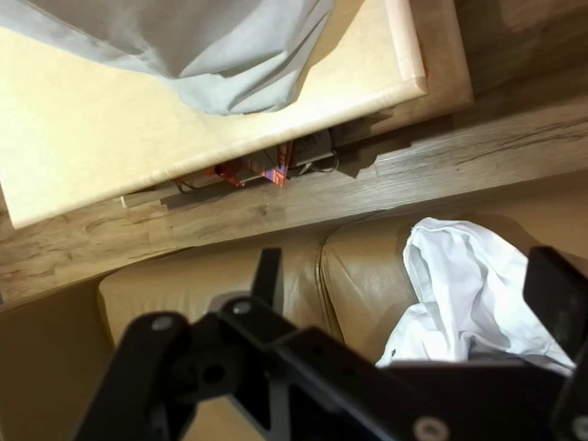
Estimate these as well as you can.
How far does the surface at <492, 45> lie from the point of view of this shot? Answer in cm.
About 92.5 cm.
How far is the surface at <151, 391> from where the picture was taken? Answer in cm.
About 8.8 cm.
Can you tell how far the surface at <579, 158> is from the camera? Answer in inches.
About 34.0 in.
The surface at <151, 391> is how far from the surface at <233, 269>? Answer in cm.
About 70.1 cm.
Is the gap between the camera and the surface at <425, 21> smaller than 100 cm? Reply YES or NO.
YES.
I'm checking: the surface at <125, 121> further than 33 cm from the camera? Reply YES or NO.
YES.
